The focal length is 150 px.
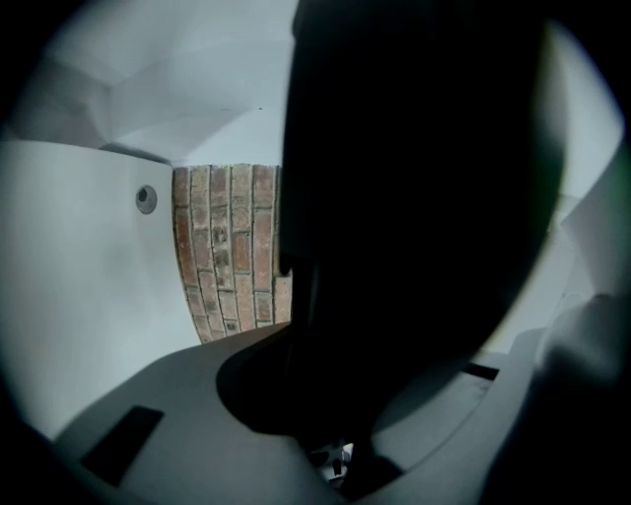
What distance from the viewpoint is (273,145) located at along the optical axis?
0.35m

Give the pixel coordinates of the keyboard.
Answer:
[414, 198]

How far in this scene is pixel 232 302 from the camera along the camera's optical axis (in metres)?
0.48

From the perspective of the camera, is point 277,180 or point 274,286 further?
point 274,286

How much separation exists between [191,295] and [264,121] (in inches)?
24.08

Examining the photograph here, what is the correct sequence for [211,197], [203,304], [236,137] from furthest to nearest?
[203,304], [211,197], [236,137]

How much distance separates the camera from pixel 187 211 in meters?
0.37

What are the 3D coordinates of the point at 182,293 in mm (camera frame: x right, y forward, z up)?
(-485, 426, -149)

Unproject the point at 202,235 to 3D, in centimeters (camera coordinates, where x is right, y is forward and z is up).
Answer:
(-35.5, 39.9, 5.3)

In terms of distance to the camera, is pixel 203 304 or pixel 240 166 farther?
pixel 203 304

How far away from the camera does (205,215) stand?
0.39 m

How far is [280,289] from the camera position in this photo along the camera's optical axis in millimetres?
505

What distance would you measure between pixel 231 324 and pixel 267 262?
1.032 feet

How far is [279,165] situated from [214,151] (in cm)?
19.0

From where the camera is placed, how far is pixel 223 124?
291 millimetres

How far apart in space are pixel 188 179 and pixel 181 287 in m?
0.37

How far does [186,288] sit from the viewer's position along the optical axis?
0.43m

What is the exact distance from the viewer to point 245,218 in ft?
1.36
